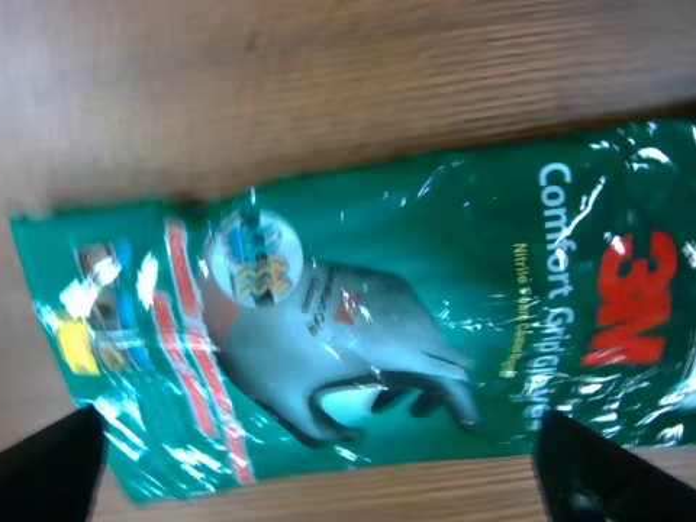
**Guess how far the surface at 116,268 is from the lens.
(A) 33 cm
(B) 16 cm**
(B)

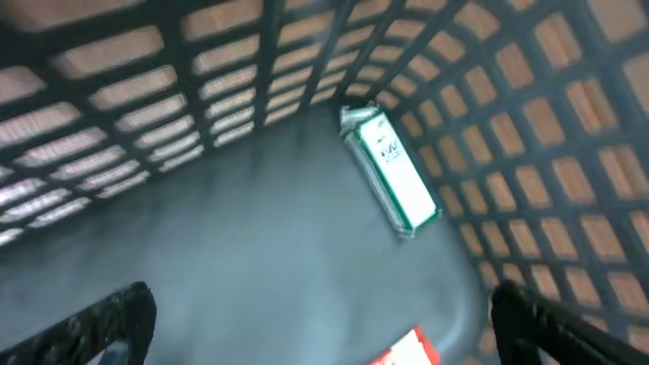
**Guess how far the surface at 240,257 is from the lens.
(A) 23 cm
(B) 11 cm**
(A)

